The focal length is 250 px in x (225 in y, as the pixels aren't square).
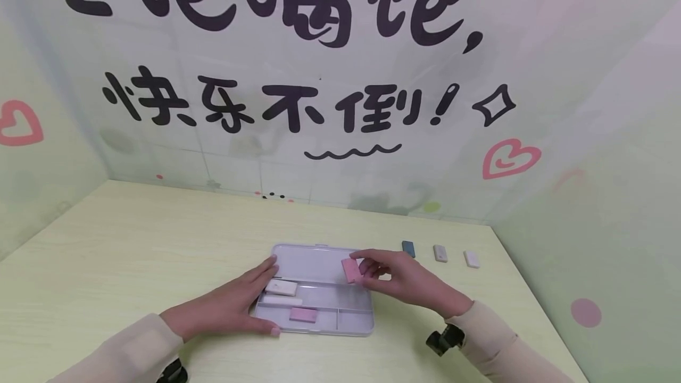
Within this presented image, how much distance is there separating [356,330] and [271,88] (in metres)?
0.464

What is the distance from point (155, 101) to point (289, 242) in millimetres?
380

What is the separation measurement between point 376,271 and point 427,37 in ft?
1.332

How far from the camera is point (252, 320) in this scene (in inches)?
14.26

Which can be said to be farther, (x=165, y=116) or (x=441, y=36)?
(x=165, y=116)

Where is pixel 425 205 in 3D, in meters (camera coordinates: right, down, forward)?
(0.212, 0.043, 0.625)

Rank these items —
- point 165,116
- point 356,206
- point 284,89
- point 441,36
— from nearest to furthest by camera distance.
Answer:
1. point 441,36
2. point 284,89
3. point 165,116
4. point 356,206

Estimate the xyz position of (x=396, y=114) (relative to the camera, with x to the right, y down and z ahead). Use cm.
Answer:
(10.2, -15.5, 45.6)

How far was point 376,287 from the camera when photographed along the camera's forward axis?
14.78 inches

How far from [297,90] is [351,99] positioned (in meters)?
0.093

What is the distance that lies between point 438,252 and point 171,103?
63.2 centimetres

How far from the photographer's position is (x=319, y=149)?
0.503 meters

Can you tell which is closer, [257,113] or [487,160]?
[257,113]

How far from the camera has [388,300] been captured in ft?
1.458

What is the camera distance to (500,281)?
535 millimetres

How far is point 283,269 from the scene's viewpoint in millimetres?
468

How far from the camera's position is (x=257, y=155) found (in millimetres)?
525

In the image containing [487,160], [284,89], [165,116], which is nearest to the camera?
[284,89]

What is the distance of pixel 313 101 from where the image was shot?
428mm

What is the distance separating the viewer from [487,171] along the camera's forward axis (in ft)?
1.784

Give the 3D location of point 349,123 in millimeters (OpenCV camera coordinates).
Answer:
(14, -136, 458)

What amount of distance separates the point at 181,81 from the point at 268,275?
393 millimetres

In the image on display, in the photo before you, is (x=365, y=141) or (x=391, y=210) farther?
(x=391, y=210)
